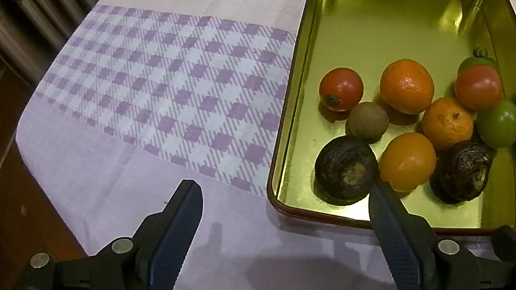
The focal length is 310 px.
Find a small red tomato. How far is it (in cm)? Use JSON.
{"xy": [341, 89], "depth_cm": 19.6}
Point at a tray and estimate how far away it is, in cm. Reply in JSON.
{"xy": [377, 7], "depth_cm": 26.4}
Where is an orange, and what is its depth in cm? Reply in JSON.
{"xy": [407, 161], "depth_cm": 16.6}
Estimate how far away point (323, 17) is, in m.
0.261
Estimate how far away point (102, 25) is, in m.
0.294
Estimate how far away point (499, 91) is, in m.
0.164
